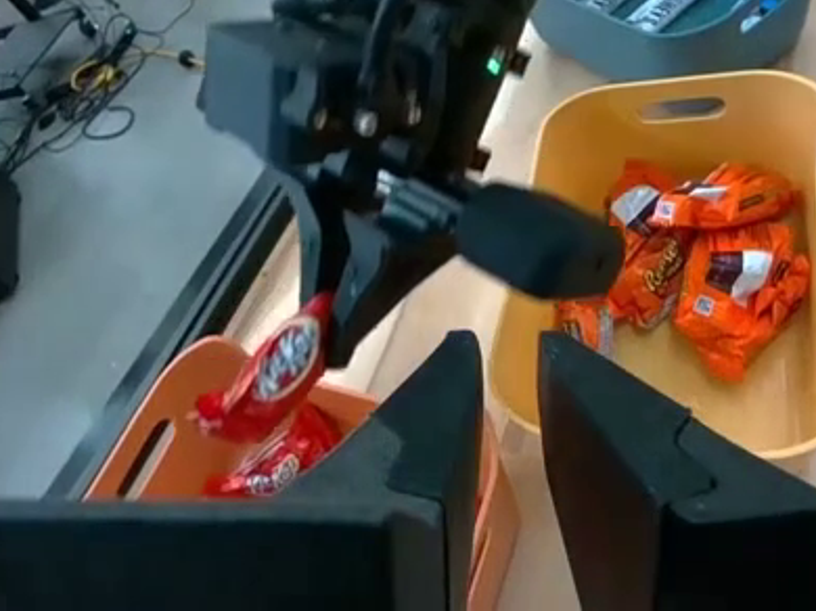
Relative to the teal bin at (731, 34), the red candy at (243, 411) in camera depth is closer.
With respect to the red candy, the orange packet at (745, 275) is positioned to the right in the frame.
The way the yellow bin at (689, 122) must go, vertically in the frame, to land at the orange packet is down.
In this picture, the yellow bin at (689, 122) is positioned, with respect to the red candy, to the right.
If the teal bin at (731, 34) were picked up and set down at the red candy, it would have traveled across the image to the left.
